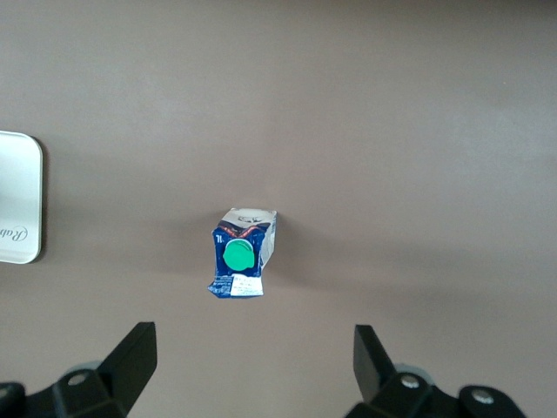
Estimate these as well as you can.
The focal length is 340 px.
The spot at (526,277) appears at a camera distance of 56.1 centimetres.
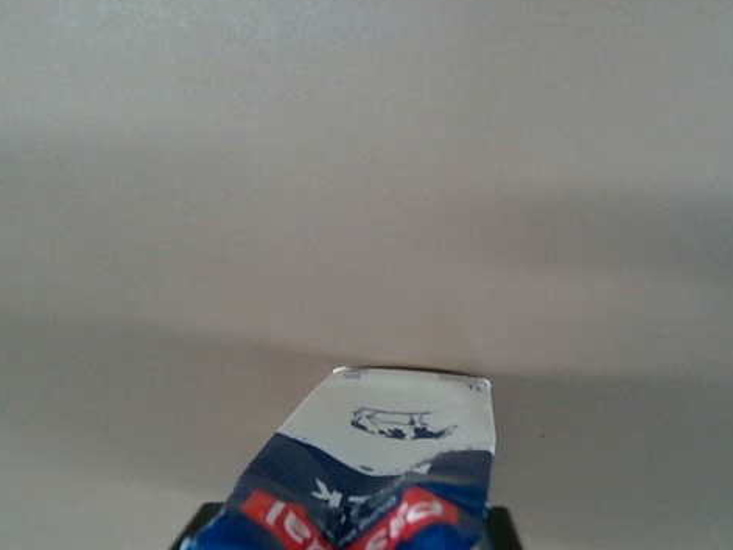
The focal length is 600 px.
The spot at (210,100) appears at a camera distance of 26.2 centimetres.
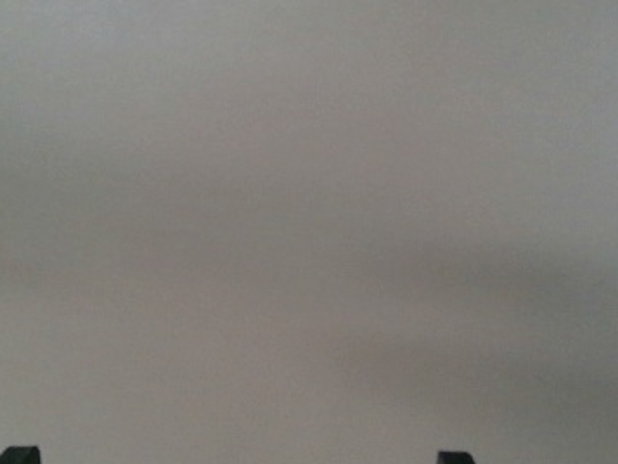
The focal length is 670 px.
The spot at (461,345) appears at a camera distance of 53.7 centimetres.
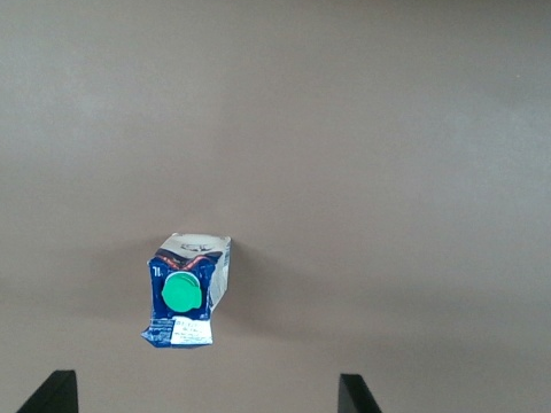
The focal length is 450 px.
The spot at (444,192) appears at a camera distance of 57.8 centimetres.
